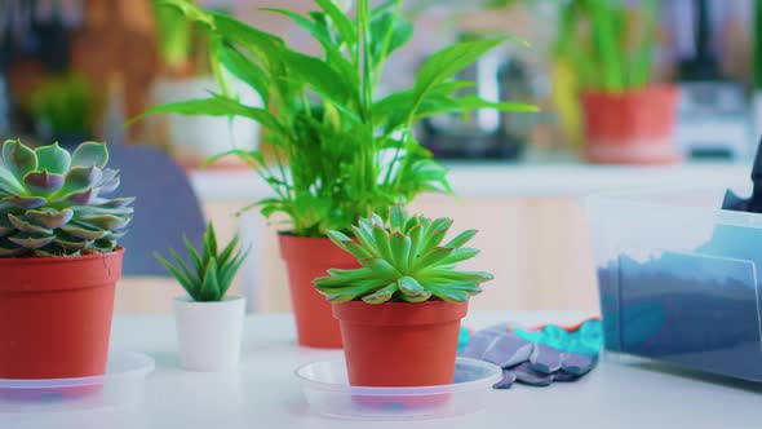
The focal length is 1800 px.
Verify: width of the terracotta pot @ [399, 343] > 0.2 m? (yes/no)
No.
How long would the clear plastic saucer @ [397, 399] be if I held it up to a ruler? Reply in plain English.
Estimated 0.13 m.
